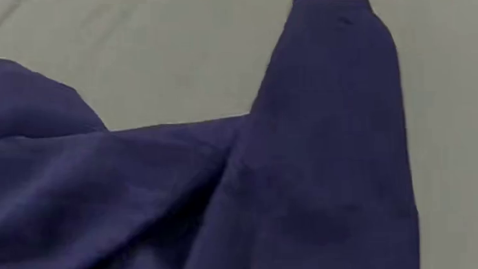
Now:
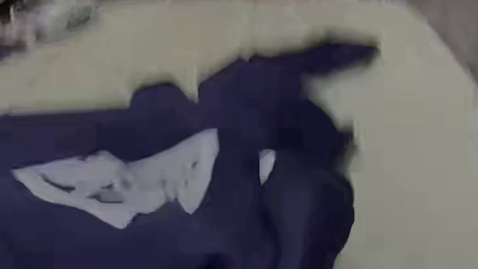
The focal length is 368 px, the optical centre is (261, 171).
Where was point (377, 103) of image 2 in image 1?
[437, 59]
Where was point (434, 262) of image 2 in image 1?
out of view
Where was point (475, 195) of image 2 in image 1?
out of view
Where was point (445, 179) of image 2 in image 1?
out of view
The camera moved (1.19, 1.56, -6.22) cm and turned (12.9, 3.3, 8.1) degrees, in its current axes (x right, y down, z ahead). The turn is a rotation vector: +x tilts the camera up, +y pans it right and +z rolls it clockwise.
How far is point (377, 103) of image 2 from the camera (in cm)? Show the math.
Match in image 1: (437, 59)
Lens distortion: too large to triangulate
Depth: about 49.3 cm
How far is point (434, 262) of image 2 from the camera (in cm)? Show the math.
Match in image 1: out of view, so can't triangulate
Depth: about 30.4 cm
